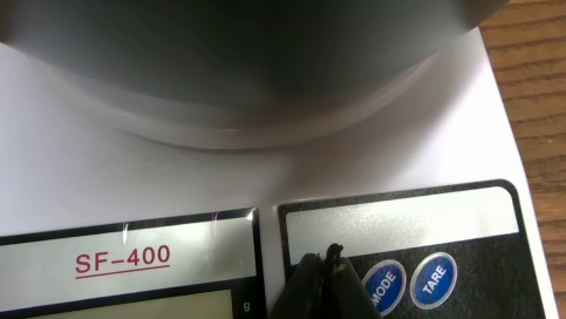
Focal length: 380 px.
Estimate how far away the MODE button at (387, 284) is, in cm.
9.3
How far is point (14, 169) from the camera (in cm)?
9.8
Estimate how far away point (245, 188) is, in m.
0.101
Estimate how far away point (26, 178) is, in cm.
9.7
